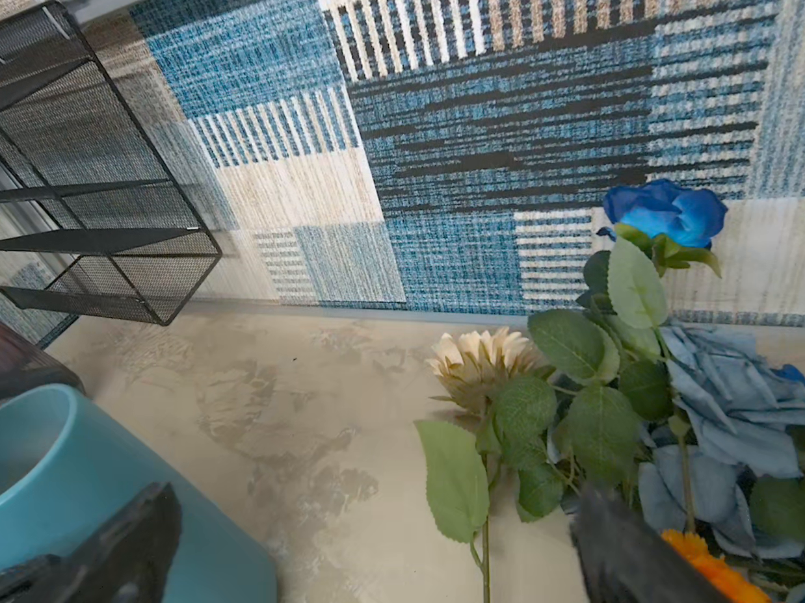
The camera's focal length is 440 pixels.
Moving the deep-blue rose at (658, 206) over to the blue vase at (47, 466) requires a horizontal shift in the frame to the left.
Looking at the image, the deep-blue rose at (658, 206) is positioned relative to the blue vase at (47, 466) in this vertical direction: up.
Judged by distance to the camera, the deep-blue rose at (658, 206) versus the blue vase at (47, 466) is farther.
